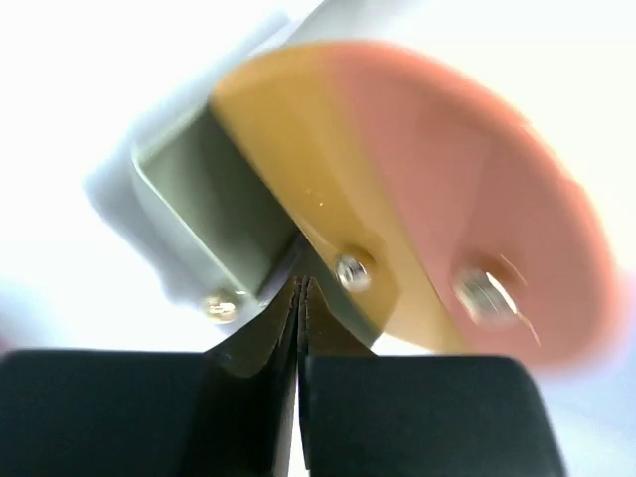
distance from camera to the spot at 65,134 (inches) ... 9.0
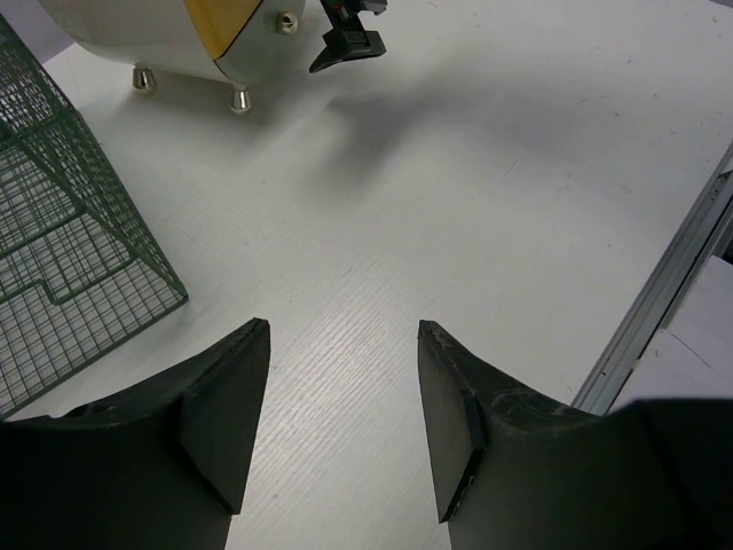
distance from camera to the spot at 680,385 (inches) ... 13.4
